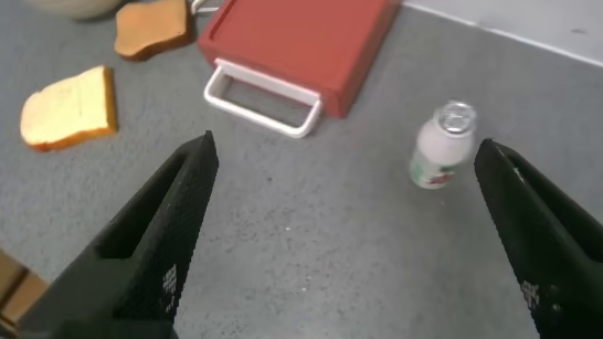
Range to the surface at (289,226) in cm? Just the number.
43.0
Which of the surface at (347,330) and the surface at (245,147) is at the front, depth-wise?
surface at (347,330)
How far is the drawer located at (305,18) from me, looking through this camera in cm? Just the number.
43.5
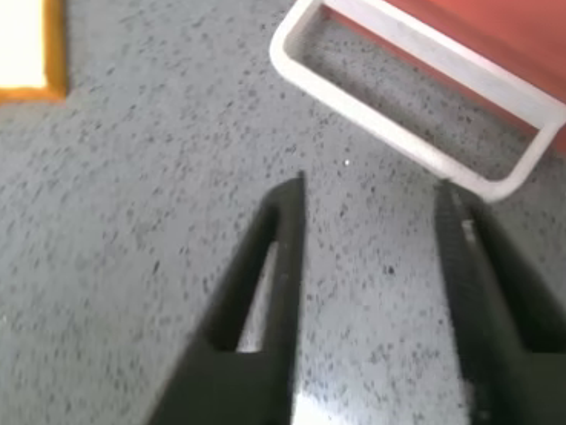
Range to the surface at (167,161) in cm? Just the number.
31.9
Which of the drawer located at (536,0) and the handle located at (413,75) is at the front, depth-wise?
drawer
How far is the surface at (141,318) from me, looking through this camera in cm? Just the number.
30.8
